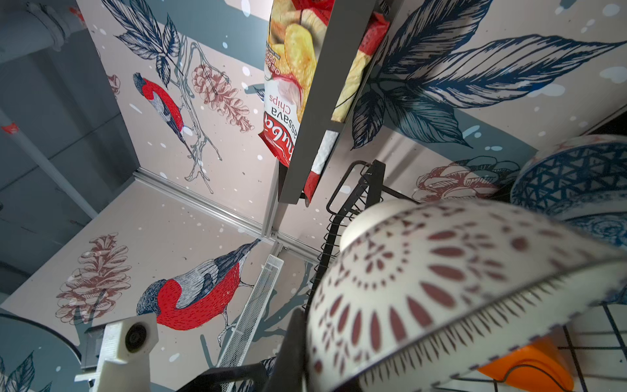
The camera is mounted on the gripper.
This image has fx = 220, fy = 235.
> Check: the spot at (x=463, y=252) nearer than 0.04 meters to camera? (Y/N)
N
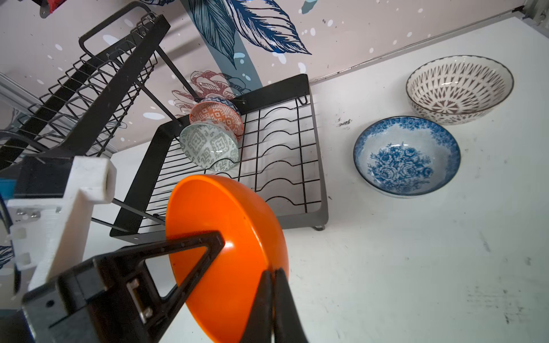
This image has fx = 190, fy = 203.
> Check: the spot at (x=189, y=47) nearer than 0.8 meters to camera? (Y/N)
Y
